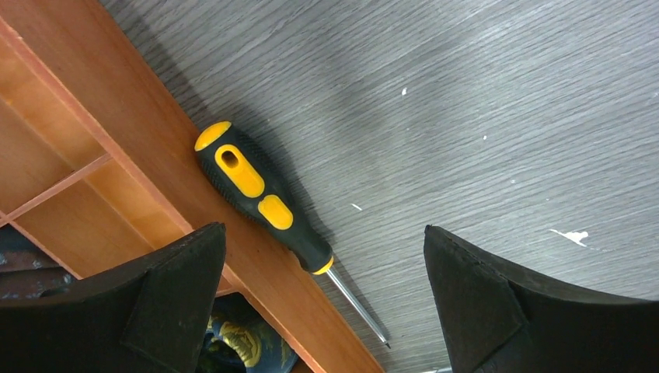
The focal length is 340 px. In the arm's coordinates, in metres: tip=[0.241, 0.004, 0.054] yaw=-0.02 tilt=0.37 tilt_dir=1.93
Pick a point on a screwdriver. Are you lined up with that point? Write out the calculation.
Screwdriver: pixel (238, 169)
Going straight down, the gripper lands at: (335, 183)
Gap right in the picture ~ -0.042 m
Gap up in the picture ~ 0.020 m
Picture right, in the arm's axes = (cos(yaw), sin(yaw)) = (cos(-0.02), sin(-0.02)) = (1.000, -0.020)
Picture up, in the arm's axes = (-sin(yaw), cos(yaw)) = (0.020, 1.000)
Move = gap right * picture right + gap up * picture up = -0.042 * (1.000, -0.020) + 0.020 * (0.020, 1.000) = (-0.042, 0.021) m
New position = tip + move = (0.241, 0.004) + (-0.042, 0.021) = (0.199, 0.025) m
Length of the move = sqrt((-0.042)**2 + 0.021**2) = 0.047 m
Lined up (within 0.02 m)? 0.047 >= 0.02, so no
